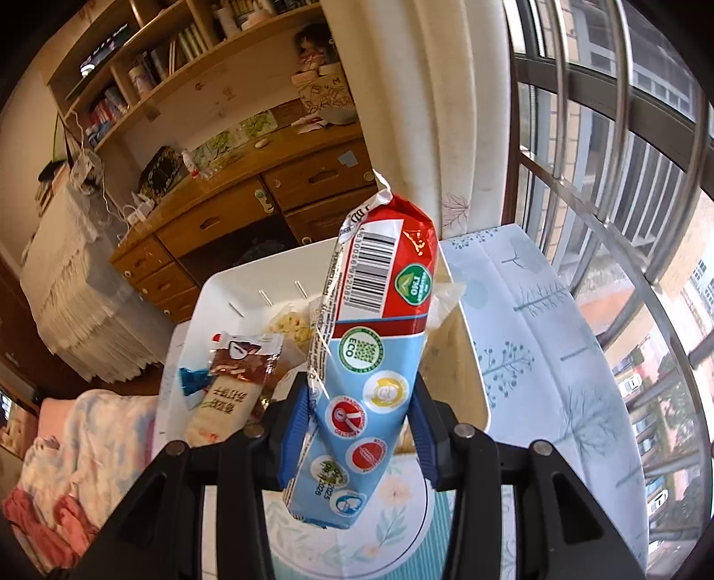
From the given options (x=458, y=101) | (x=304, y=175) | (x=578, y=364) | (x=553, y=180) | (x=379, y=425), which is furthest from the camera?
(x=304, y=175)

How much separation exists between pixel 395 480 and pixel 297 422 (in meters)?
0.195

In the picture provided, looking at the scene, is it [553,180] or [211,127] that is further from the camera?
[211,127]

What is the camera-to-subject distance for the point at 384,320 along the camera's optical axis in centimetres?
9.7

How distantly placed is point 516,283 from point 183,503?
0.371 metres

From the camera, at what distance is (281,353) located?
242 millimetres

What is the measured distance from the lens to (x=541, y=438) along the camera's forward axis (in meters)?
0.200

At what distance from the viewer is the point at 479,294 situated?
31.6 centimetres

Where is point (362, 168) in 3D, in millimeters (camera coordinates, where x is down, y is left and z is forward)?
(-395, -12, 709)

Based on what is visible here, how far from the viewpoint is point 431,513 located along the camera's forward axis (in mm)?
193

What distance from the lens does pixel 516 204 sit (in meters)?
0.482

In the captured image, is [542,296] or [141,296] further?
[141,296]

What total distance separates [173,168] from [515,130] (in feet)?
4.470

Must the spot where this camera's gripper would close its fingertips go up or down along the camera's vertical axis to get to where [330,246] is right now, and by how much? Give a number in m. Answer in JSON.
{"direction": "up", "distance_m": 0.106}

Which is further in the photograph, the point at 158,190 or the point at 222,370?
the point at 158,190

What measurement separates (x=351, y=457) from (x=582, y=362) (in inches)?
11.14

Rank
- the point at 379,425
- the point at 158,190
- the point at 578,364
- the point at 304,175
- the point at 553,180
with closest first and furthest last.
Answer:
the point at 379,425 → the point at 578,364 → the point at 553,180 → the point at 304,175 → the point at 158,190

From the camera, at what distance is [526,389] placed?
0.234 meters

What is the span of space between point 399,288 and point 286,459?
6.8cm

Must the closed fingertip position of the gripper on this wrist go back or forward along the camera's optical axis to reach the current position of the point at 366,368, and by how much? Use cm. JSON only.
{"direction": "back", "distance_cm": 3.3}

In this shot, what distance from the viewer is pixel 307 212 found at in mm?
807

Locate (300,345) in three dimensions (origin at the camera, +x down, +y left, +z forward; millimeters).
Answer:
(44, 66, 308)

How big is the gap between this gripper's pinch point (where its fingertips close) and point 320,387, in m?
0.033

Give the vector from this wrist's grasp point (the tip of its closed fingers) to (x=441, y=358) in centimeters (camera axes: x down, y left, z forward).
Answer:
(1.1, -7.5, 11.1)

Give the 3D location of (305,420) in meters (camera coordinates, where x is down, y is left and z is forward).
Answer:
(0.043, 0.020, 0.097)

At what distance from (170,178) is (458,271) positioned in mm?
1323

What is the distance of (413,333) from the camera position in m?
0.096
